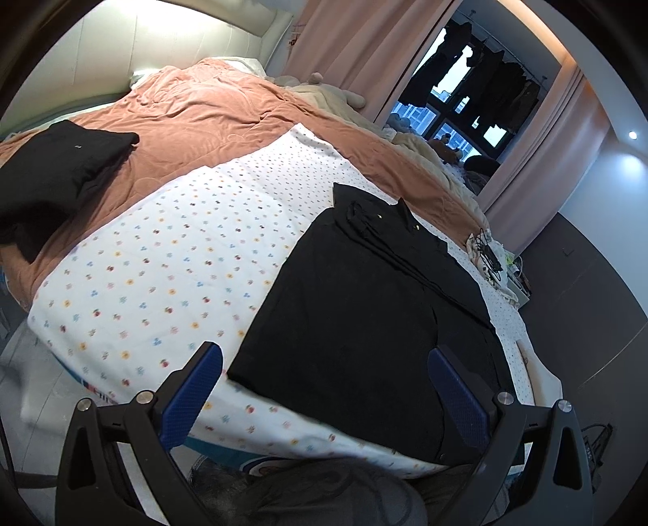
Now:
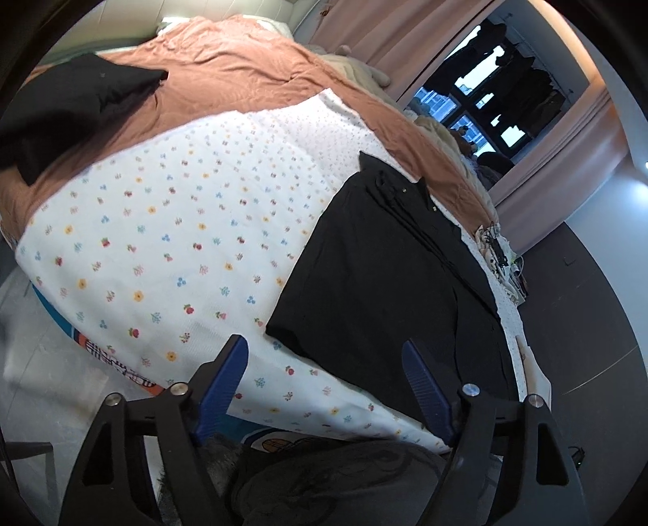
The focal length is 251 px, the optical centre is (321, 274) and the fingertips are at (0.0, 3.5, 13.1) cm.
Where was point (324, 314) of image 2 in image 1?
[279, 360]
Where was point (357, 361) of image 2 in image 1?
[315, 398]
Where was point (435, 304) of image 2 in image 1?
[406, 332]
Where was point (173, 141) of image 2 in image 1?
[145, 210]
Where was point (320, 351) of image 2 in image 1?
[279, 391]
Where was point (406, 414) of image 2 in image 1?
[373, 441]
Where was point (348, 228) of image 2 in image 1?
[311, 271]
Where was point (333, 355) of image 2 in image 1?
[293, 394]
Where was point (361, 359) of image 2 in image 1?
[318, 396]
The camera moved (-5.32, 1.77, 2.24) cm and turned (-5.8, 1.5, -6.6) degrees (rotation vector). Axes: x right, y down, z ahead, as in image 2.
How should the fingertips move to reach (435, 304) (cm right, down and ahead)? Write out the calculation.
Same point in image 1: (406, 332)
Lens distortion: too large to triangulate
Depth by eye ≈ 32.1 cm
Right of the camera ≈ 15.7 cm
Down from the camera ≈ 4.2 cm
From the fingertips = (right, down, depth) - fingertips = (15.7, 4.2, 32.1) - (0.0, 3.5, 13.1) = (15.7, 0.7, 19.0) cm
Between the fingers? no
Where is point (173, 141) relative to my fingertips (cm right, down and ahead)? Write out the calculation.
Same point in image 1: (145, 210)
Lens distortion: too large to triangulate
Depth by eye ≈ 21.8 cm
Right of the camera ≈ -16.9 cm
Down from the camera ≈ -15.1 cm
From the fingertips = (right, down, depth) - fingertips = (-16.9, -15.1, 21.8) - (0.0, 3.5, 13.1) = (-16.9, -18.6, 8.7) cm
Between the fingers? no
